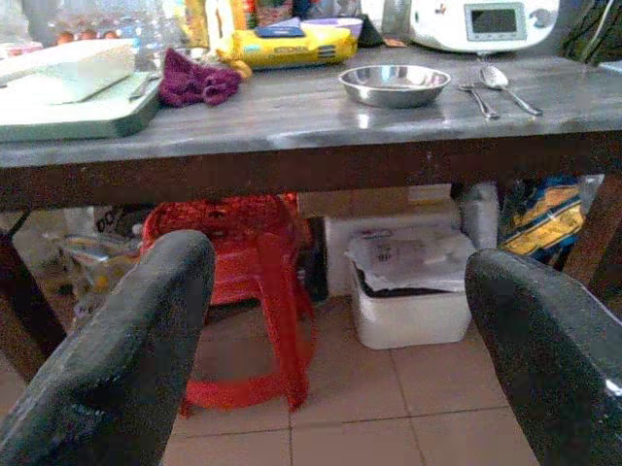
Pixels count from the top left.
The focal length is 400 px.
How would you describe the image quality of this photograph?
The image is somewhat grainy and soft, with limited fine detail.
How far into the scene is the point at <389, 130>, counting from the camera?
Looks like 19.0 inches.
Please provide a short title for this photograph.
Cluttered Table with Storage Beneath
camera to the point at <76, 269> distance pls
Looks like 37.7 inches.
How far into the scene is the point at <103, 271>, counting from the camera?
Looks like 36.9 inches.
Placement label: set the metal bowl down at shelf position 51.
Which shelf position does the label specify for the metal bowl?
The label specifies shelf position 51.
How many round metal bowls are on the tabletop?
There is one round metal bowl on the tabletop.
